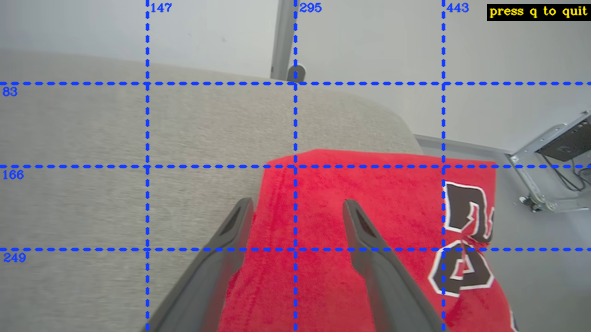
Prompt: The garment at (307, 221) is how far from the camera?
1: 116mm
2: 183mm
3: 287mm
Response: 2

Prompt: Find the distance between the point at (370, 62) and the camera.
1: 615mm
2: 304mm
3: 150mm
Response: 1

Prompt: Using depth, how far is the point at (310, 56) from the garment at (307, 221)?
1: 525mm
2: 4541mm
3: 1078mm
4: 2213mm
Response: 1

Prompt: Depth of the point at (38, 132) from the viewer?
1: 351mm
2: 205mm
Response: 2

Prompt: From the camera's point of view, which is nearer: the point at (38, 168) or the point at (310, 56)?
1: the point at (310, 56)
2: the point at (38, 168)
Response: 2

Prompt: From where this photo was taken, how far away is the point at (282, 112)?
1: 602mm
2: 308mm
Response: 2

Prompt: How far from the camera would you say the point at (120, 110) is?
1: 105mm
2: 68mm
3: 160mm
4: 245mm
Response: 4

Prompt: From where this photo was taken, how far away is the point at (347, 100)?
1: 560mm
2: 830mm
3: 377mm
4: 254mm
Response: 3

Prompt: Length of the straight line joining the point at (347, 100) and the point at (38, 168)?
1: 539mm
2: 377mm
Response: 2

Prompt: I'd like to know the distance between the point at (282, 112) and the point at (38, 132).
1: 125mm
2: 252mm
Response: 2

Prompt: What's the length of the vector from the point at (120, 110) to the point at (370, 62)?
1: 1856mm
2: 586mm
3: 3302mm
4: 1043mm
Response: 2

